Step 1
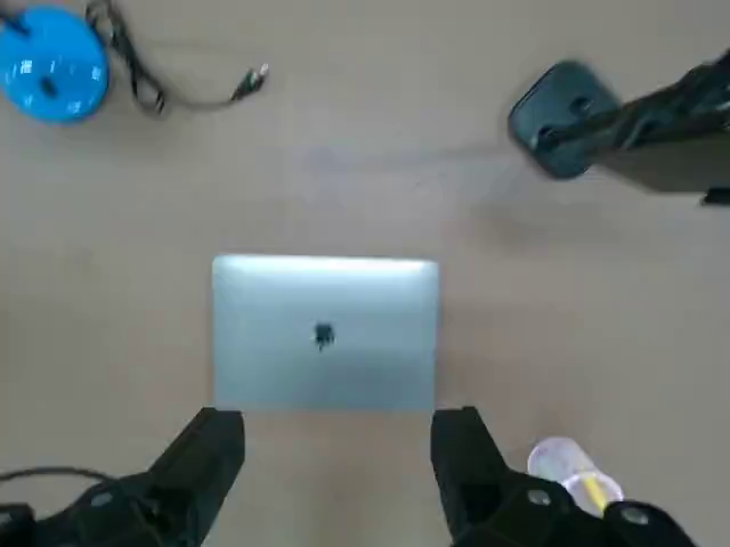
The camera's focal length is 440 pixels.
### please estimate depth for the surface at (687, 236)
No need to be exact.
Around 597 mm.

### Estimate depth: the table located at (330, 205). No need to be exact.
Somewhere near 591 mm.

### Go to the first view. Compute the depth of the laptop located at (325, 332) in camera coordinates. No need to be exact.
Somewhere near 605 mm.

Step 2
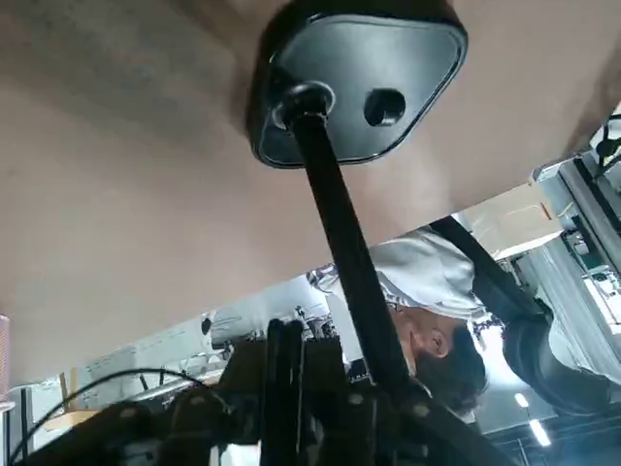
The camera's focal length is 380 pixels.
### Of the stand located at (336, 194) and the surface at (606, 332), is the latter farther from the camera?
yes

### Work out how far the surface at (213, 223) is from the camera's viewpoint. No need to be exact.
The surface at (213, 223) sits about 366 mm away.

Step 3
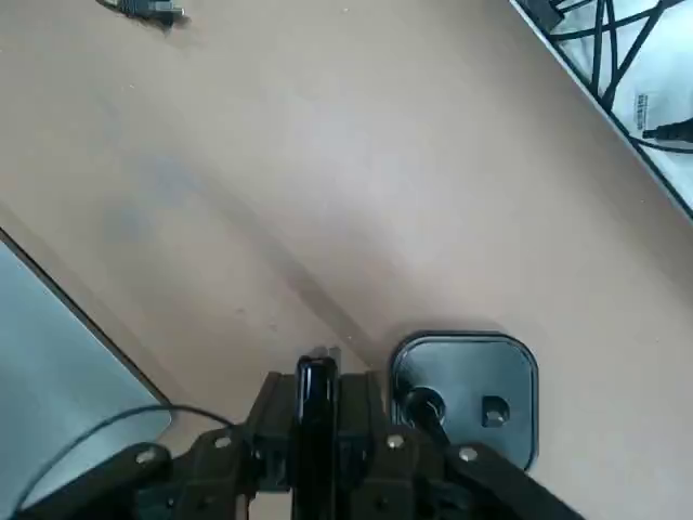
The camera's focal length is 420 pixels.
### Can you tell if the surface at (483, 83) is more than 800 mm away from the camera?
no

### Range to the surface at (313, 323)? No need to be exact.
Depth: 359 mm.

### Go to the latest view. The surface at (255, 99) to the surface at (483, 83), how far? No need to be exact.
Somewhere around 187 mm.

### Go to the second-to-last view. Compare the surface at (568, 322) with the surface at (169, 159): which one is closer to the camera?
the surface at (169, 159)

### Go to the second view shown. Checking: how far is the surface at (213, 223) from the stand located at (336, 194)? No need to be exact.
They're about 202 mm apart.

